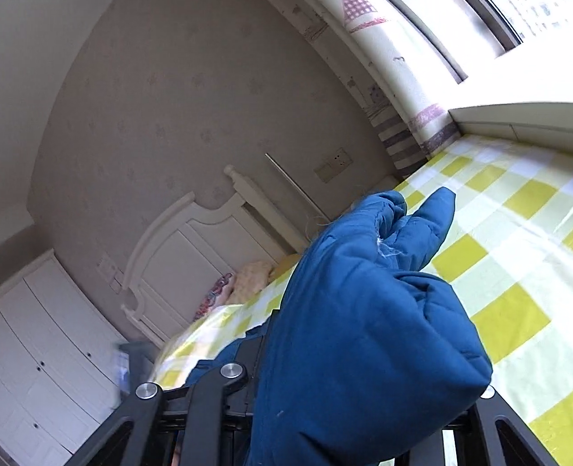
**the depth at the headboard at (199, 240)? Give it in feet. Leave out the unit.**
5.0

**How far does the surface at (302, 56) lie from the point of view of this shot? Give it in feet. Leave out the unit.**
3.6

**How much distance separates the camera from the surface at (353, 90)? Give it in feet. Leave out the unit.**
3.0

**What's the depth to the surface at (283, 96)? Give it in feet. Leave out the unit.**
3.9

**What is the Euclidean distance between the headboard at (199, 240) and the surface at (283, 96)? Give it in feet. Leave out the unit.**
2.9

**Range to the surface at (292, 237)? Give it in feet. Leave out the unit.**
4.6

